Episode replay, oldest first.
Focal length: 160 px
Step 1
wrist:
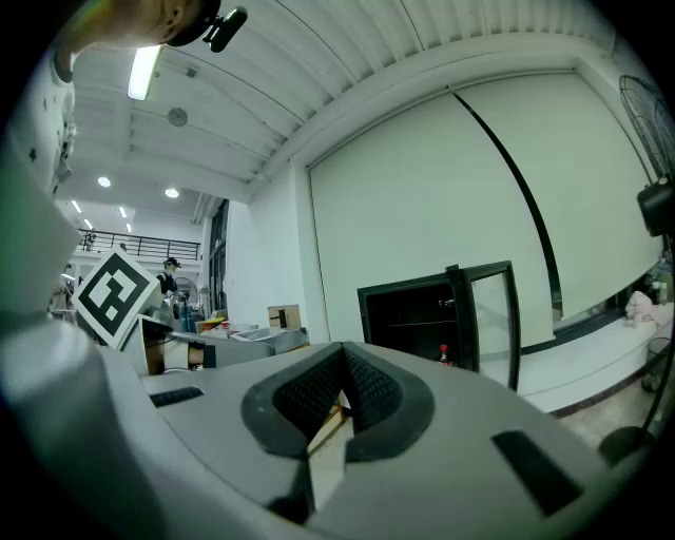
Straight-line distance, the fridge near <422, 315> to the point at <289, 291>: 1.27 m.
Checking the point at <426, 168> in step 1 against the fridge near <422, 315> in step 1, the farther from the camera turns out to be the point at <426, 168> in step 1.
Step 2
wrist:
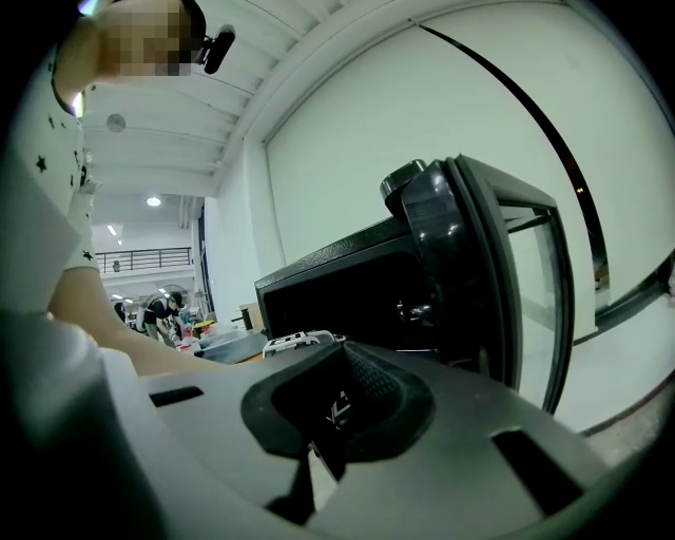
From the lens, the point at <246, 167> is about 1.23 m away.
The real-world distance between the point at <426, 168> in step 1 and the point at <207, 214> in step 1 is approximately 6.84 m.
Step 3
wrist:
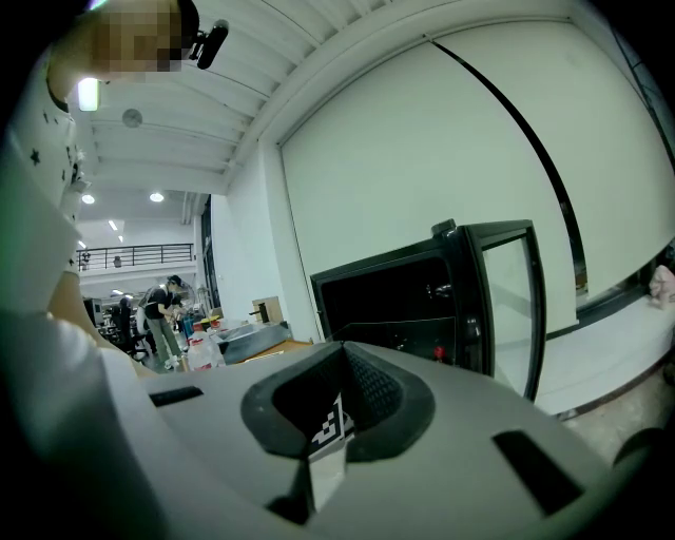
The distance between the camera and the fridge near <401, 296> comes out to 0.37 m.
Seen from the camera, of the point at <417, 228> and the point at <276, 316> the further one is the point at <276, 316>.
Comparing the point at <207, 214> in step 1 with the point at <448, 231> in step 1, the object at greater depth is the point at <207, 214> in step 1.
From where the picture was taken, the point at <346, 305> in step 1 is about 1.38 m away.
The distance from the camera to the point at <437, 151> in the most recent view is 0.67 m.
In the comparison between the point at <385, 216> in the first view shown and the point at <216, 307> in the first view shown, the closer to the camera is the point at <385, 216> in the first view shown.
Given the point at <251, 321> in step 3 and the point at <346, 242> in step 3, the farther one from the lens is the point at <251, 321> in step 3.
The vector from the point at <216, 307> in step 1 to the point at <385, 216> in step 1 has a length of 5.35 m.
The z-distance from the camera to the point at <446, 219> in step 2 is 0.07 m.
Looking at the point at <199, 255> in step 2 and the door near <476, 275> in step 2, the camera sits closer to the door near <476, 275> in step 2.
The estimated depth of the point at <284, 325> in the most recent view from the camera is 1.14 m.
